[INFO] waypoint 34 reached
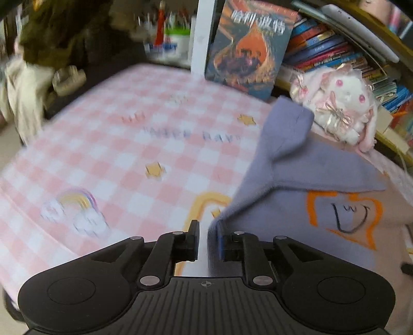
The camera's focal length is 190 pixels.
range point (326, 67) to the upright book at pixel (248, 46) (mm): 195
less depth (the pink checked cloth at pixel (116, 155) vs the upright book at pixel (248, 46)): pink checked cloth
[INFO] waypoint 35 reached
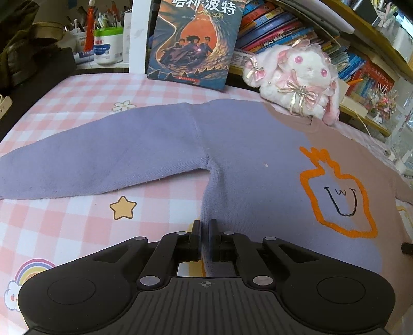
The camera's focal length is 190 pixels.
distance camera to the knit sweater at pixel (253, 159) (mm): 236
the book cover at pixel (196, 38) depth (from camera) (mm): 305
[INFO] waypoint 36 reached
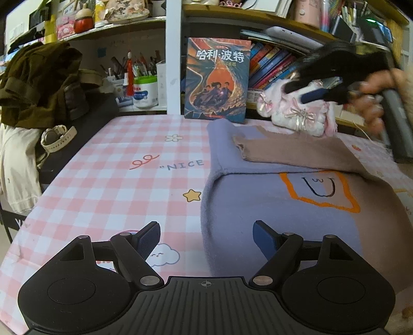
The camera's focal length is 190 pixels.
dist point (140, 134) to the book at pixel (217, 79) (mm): 241
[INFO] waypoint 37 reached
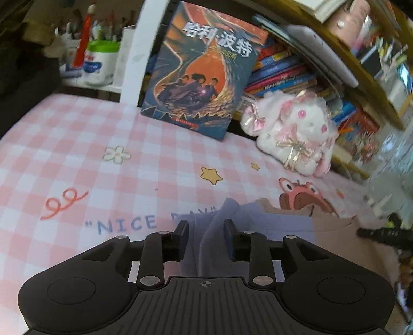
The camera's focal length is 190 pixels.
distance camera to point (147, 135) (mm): 301
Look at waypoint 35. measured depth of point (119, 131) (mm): 219
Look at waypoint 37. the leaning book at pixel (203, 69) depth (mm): 299
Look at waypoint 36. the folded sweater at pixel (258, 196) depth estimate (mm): 268
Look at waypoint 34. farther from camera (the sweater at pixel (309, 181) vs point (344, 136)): point (344, 136)
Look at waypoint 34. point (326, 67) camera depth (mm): 337
